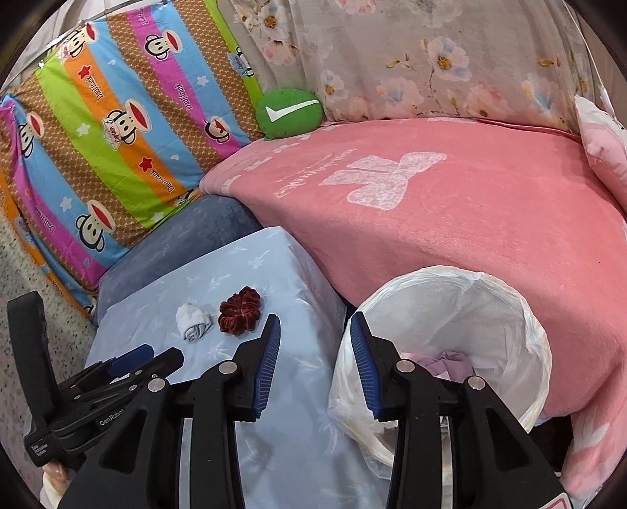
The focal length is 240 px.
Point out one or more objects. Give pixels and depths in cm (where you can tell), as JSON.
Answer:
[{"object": "scrunchie", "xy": [240, 310], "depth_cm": 36.7}, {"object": "tissue", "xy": [192, 322], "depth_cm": 34.4}, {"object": "striped monkey-print pillow", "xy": [117, 129]}]

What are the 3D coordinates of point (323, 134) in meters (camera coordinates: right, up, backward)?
(0.036, 0.546, -0.925)

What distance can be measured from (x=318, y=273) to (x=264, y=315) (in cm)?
20.1

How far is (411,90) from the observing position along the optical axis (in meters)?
0.700

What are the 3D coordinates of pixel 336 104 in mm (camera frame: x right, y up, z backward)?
(101, 774, -996)

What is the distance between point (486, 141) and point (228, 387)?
0.725 meters

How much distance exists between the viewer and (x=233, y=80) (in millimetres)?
932

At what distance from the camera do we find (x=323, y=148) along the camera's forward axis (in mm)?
773

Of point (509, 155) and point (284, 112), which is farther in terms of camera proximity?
point (284, 112)

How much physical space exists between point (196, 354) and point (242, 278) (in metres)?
0.166

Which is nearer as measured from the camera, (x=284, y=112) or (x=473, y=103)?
(x=473, y=103)

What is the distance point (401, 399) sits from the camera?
6.9 centimetres

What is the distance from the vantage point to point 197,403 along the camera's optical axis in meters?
0.062

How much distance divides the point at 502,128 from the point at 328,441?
88.9cm

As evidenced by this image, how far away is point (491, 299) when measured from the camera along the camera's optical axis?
25.0cm

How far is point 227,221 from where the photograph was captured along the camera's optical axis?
81.6cm

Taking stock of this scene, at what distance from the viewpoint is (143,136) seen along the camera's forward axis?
29.23 inches

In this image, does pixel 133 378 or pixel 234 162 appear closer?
pixel 133 378
